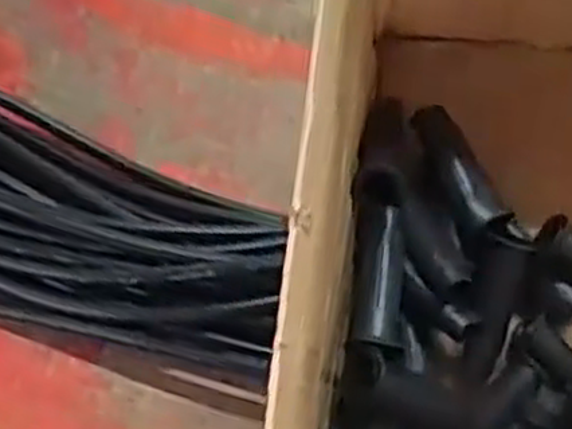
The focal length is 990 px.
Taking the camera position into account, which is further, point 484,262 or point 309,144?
point 484,262

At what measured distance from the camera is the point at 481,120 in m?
0.475

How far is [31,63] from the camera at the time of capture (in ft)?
2.010

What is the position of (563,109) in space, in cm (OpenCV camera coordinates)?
(13.7, -5.2, 48.0)

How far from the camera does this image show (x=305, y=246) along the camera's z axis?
12.05 inches

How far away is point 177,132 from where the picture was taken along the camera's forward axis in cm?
58.3

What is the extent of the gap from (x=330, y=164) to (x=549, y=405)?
6.08 inches

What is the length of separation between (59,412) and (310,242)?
24.1cm

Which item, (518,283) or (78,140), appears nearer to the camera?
(518,283)

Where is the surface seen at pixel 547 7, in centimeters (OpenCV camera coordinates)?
(11.8, -9.3, 43.9)

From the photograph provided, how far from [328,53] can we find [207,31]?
31.8 centimetres

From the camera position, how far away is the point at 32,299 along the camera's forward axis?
51.7cm

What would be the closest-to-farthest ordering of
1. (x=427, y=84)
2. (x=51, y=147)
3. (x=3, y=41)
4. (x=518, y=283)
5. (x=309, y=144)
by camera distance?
1. (x=309, y=144)
2. (x=518, y=283)
3. (x=427, y=84)
4. (x=51, y=147)
5. (x=3, y=41)

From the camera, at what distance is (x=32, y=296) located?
0.517 meters

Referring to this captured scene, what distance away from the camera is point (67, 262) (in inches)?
20.08

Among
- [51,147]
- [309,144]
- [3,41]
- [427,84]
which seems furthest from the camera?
[3,41]

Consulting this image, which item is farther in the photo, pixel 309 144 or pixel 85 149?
pixel 85 149

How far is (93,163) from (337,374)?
21.0 centimetres

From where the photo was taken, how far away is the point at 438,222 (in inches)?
17.14

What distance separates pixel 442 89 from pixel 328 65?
0.534ft

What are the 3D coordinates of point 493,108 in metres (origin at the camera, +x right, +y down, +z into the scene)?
(0.101, -0.052, 0.477)

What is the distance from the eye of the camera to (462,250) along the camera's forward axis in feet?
1.413

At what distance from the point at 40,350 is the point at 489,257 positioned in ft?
0.780
